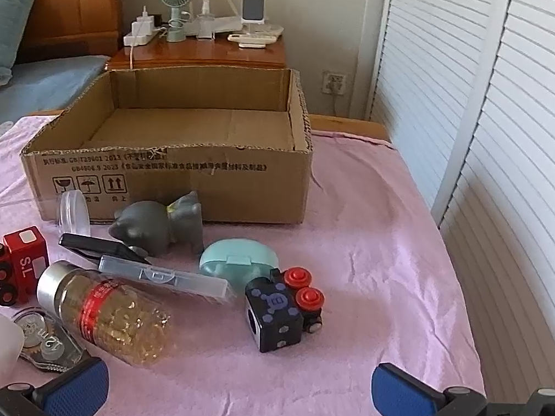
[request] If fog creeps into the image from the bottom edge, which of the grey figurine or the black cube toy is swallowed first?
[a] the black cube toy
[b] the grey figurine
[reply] a
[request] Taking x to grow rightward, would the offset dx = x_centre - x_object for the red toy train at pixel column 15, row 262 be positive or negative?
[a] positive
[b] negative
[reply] a
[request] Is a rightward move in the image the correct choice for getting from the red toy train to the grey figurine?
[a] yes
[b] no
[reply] a
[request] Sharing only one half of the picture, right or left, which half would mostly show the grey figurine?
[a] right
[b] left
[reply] b
